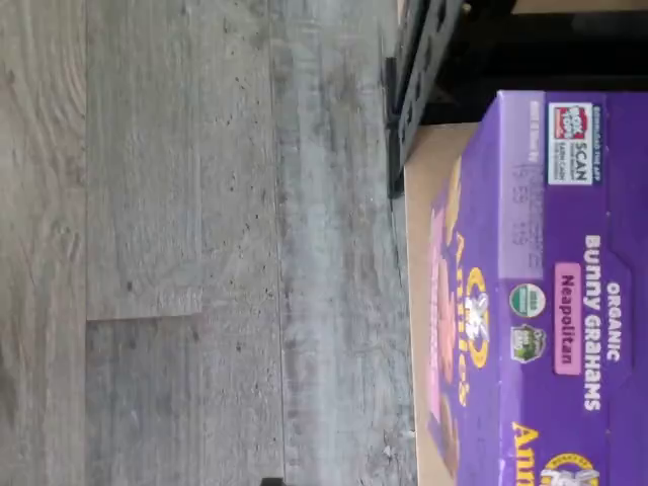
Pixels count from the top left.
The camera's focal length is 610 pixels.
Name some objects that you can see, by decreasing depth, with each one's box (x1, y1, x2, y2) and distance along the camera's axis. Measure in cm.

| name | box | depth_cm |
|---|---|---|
| black metal shelf frame | [385, 0, 648, 196] | 31.2 |
| purple cracker box | [427, 92, 648, 486] | 17.4 |

